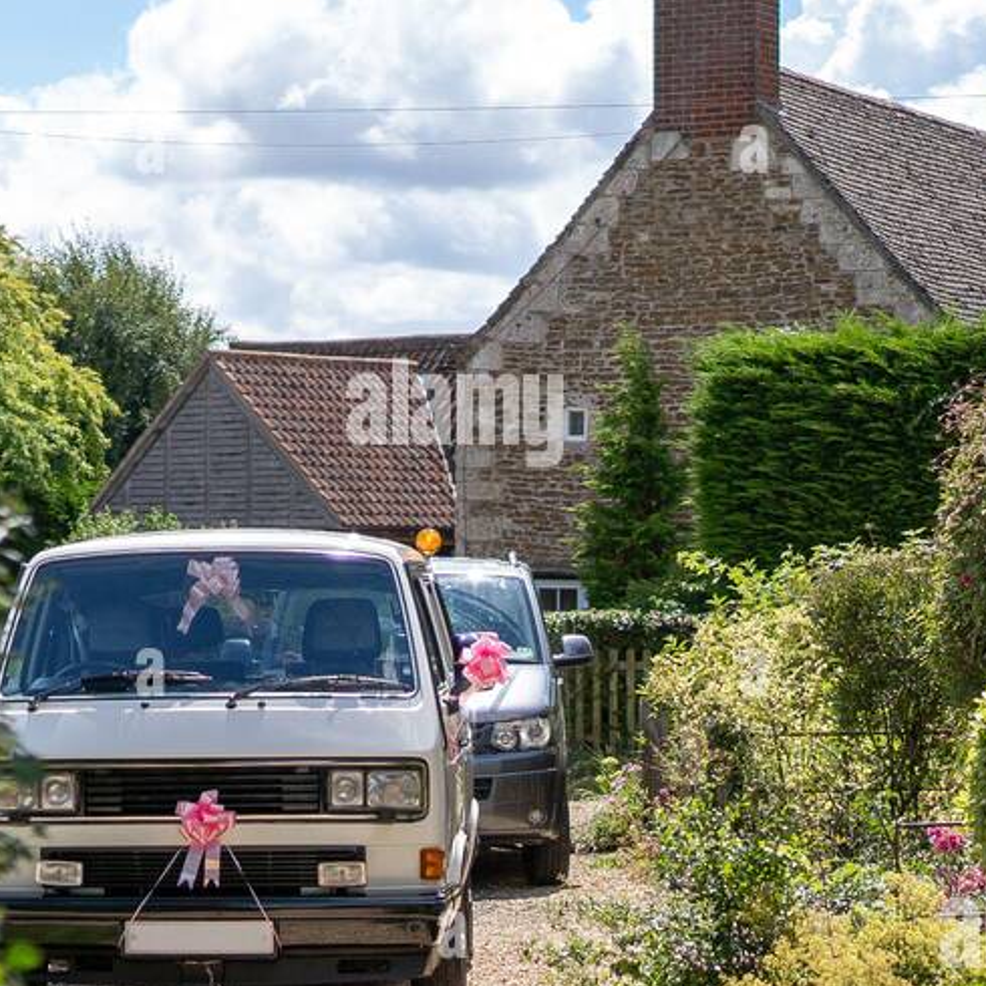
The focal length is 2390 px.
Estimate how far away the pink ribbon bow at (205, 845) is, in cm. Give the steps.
Opposite edges: (206, 790), (208, 889)
True span: about 39.1 cm
Apparent span = sqrt((208 - 206)^2 + (889 - 790)^2) = 99 px
Depth = focal length * true span / apparent span = 2390 * 39.1 / 99 = 943.9 cm
